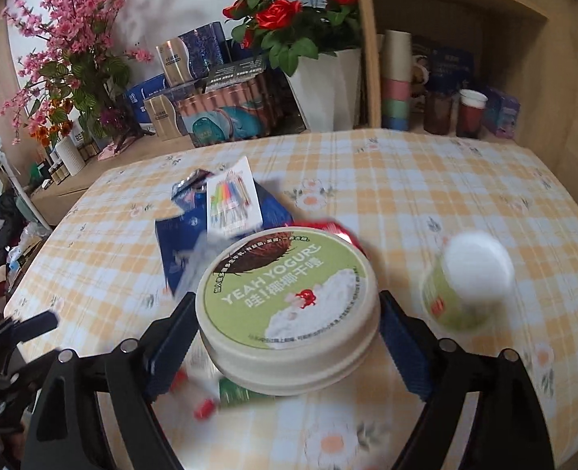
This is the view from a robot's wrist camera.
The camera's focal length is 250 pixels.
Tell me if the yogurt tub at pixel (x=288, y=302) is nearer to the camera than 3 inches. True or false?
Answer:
false
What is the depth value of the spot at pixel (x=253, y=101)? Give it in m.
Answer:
0.462 metres
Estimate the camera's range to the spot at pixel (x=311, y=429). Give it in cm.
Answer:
14.3 centimetres
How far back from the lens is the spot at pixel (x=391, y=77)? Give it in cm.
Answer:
38.4 centimetres
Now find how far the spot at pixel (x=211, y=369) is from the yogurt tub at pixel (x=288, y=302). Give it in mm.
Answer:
127 millimetres
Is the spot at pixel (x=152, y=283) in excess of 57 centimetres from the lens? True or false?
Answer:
false
